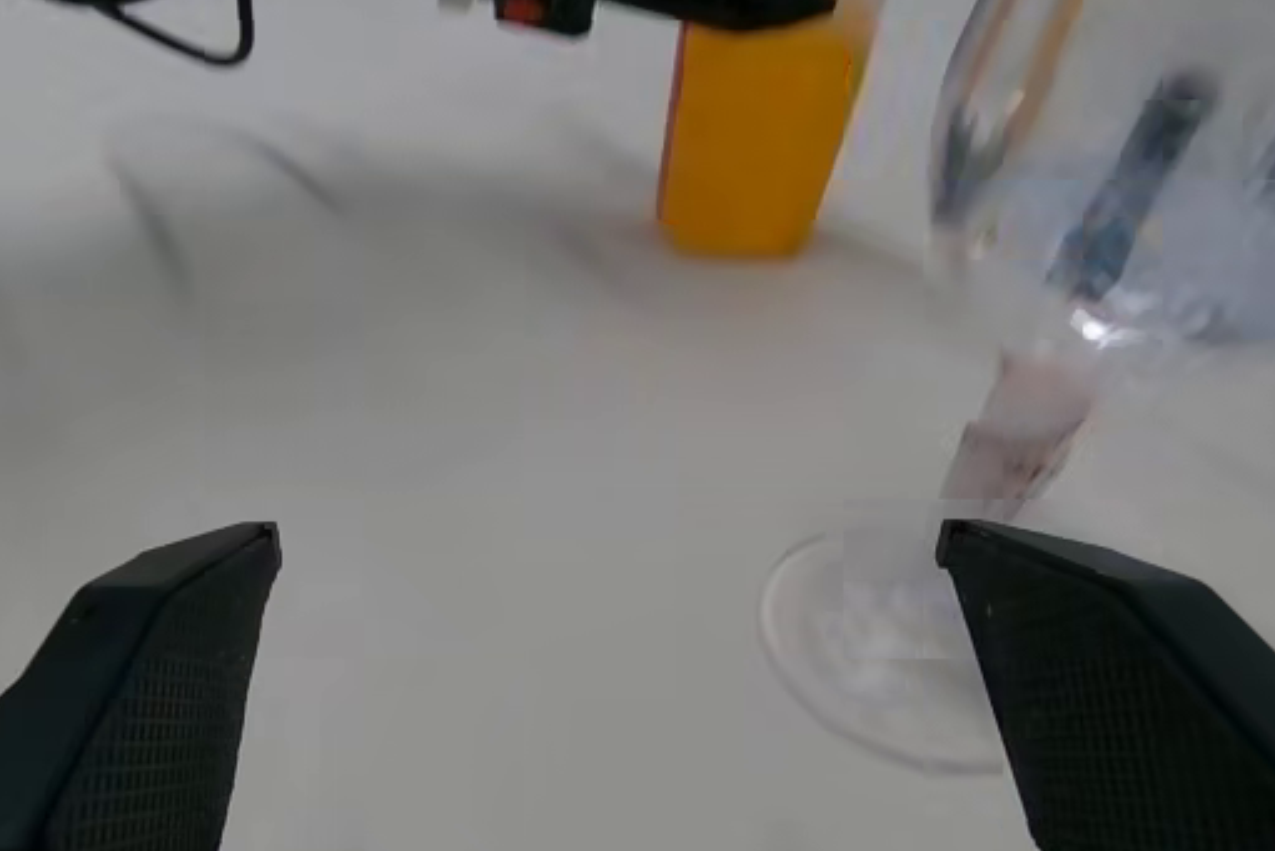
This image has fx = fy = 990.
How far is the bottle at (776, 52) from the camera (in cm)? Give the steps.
Real size ≈ 6.2 cm
Opposite edges: (682, 31), (864, 72)
Size in the image = √((864 - 682)² + (72 - 31)²) = 187 px
Distance from the camera = focal length × real size / size in the image = 990 × 6.2 / 187 = 32.8 cm
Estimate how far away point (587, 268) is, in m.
0.323
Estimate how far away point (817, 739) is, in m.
0.195
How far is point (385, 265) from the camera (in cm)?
31.5
